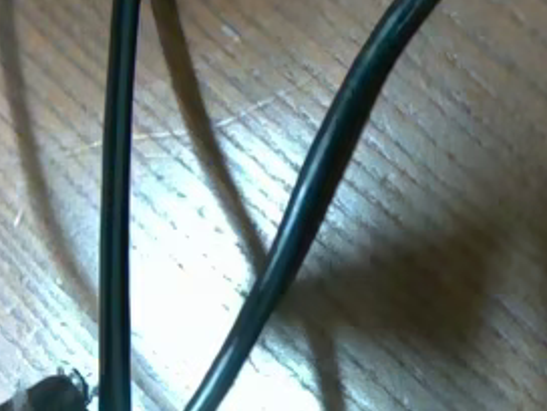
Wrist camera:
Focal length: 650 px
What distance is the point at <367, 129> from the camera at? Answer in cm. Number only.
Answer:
11.0
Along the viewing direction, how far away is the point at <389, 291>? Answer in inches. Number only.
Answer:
4.4
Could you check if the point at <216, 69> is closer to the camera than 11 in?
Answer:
yes
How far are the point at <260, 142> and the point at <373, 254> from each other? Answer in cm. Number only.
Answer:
2.8
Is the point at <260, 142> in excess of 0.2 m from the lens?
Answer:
no
